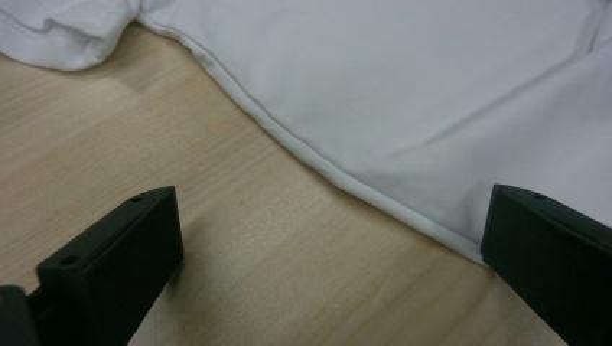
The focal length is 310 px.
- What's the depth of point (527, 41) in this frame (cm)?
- 14.8 cm
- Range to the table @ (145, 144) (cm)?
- 12.0 cm
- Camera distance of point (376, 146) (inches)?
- 4.7 in
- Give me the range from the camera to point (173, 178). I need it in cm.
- 11.4 cm
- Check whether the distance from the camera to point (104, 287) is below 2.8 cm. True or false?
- false
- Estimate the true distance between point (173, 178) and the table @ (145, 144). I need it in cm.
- 2.0 cm
